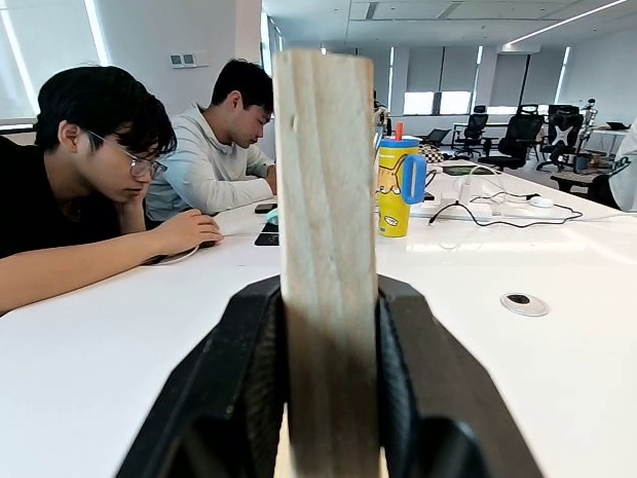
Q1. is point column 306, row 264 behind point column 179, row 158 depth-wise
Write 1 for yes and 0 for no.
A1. 0

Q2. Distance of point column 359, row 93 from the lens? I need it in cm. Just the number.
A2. 7.6

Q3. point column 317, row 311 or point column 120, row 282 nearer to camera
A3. point column 317, row 311

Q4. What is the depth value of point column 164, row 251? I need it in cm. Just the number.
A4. 60.4

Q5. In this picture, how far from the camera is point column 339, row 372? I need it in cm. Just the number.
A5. 7.0

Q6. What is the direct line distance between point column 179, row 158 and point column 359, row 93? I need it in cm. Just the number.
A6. 102.3

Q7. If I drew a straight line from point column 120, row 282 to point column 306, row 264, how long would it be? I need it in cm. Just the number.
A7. 56.7

